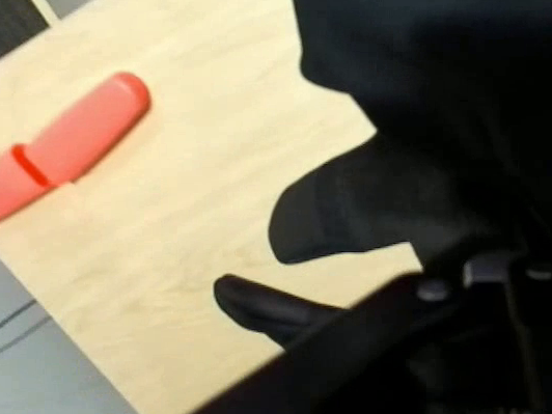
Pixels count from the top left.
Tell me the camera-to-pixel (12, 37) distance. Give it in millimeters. ~1577 mm.
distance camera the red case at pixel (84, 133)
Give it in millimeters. ~616 mm.
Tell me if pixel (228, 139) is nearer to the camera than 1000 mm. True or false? True.
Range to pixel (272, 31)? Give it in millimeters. ~541 mm.
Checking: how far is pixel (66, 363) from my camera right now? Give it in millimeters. ~1609 mm.
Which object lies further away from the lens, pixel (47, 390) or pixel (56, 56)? Pixel (47, 390).
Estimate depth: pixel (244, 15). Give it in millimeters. ~542 mm.
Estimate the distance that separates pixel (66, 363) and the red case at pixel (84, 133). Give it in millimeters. ~1086 mm.
